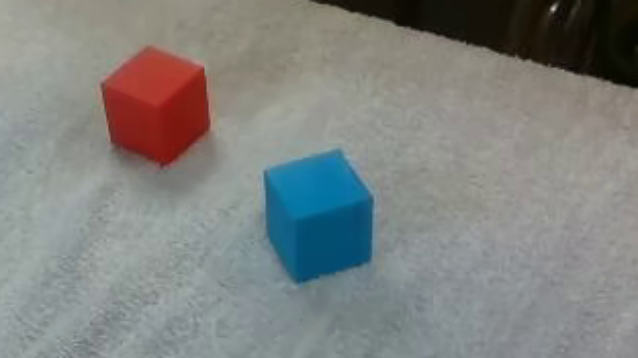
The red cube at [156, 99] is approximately 2.4 in in width.
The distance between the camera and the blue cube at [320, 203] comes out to 22.4 in.
